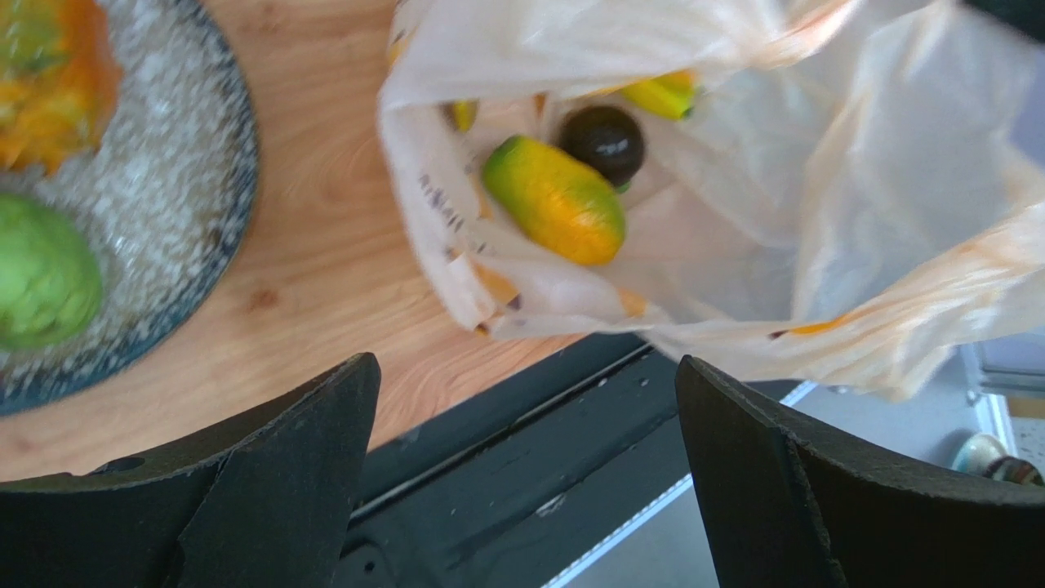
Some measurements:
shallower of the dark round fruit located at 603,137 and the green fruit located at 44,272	green fruit
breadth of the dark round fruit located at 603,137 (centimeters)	5.7
